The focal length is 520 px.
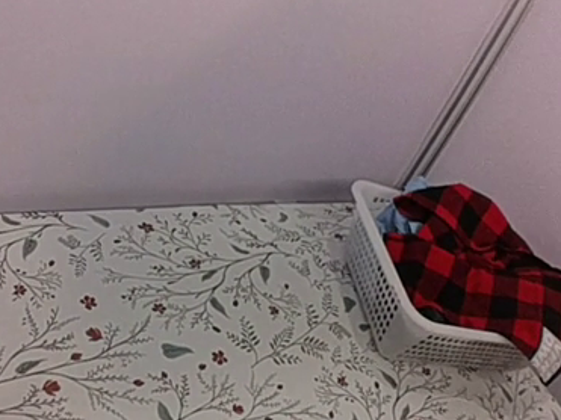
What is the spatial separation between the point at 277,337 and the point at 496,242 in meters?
0.361

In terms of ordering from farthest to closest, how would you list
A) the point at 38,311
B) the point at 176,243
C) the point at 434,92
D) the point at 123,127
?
the point at 434,92 > the point at 176,243 > the point at 123,127 > the point at 38,311

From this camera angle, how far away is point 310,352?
55.8cm

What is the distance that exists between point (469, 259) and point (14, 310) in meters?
0.553

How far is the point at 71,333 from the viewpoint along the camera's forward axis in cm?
44.4

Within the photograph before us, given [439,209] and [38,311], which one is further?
[439,209]

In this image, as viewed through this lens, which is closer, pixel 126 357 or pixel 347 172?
pixel 126 357

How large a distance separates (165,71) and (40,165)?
0.174m

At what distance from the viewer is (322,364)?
0.551 meters

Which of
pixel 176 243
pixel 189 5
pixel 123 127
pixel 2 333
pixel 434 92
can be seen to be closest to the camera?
pixel 2 333

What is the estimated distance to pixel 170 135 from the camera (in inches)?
23.79

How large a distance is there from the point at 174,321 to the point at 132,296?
0.167ft

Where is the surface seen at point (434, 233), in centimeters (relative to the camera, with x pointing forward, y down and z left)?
(65.4, 2.9, -20.2)

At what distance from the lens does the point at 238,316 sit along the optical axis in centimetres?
55.6

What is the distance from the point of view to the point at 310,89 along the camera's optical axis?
0.680m

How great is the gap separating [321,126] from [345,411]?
405 mm

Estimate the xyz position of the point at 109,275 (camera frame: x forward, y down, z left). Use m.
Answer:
(0.522, 0.069, 0.181)

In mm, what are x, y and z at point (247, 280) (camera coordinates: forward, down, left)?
(610, 84, 40)

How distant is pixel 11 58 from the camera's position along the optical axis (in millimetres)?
430

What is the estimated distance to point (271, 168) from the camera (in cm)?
74.6

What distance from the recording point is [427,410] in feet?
1.834

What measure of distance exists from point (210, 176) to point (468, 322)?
38.3 cm

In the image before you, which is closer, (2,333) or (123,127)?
(2,333)
